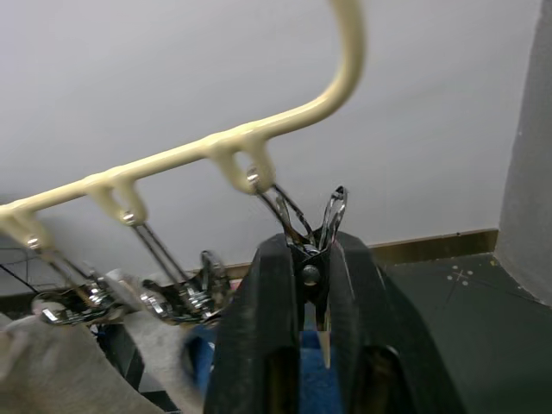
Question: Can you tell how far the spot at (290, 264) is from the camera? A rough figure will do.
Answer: Depth: 8cm.

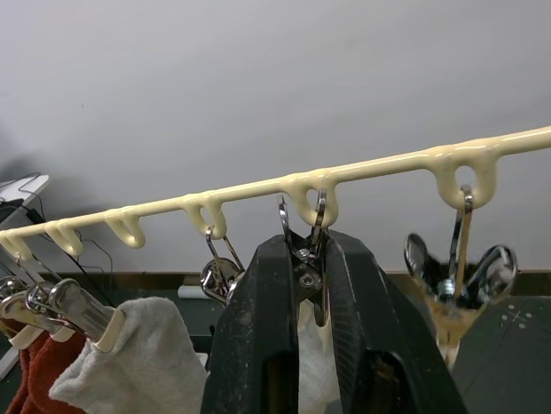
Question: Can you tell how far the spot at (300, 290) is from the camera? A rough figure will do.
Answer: Depth: 10cm.

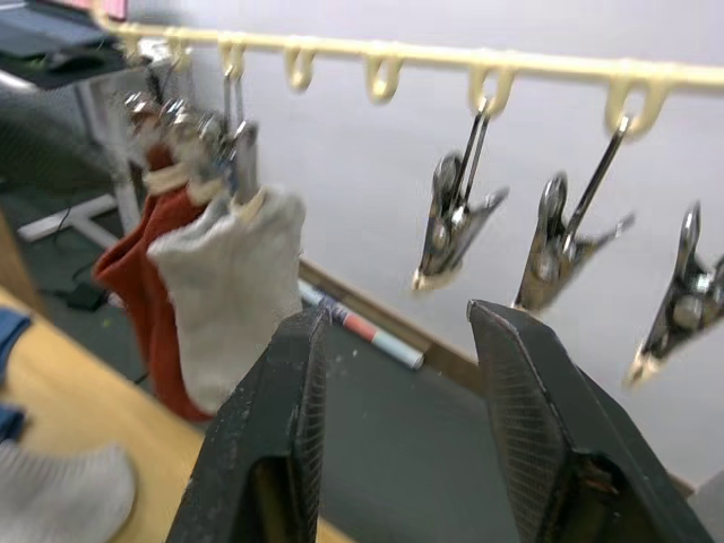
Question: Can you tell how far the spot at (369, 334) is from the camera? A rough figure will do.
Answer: Depth: 116cm.

